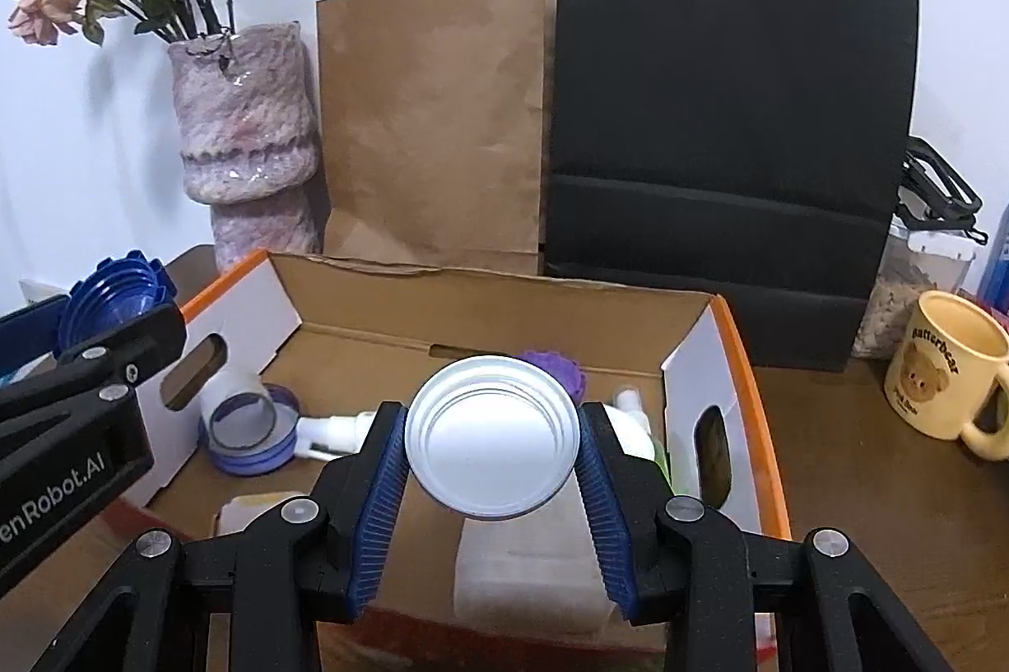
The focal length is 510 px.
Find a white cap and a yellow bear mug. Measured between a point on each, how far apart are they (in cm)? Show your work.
White cap: pixel (492, 434), depth ~ 10.6 cm
Yellow bear mug: pixel (922, 382), depth ~ 25.4 cm
Offset across the image ~ 30.3 cm
Depth offset = 25.4 - 10.6 = 14.8 cm
Distance = sqrt(offset across the image**2 + depth offset**2) = sqrt(30.3**2 + 14.8**2) = 33.7 cm
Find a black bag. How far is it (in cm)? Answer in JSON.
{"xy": [735, 52], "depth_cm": 26.1}
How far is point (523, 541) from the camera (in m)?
0.180
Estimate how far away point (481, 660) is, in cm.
14.1
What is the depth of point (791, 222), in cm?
29.5
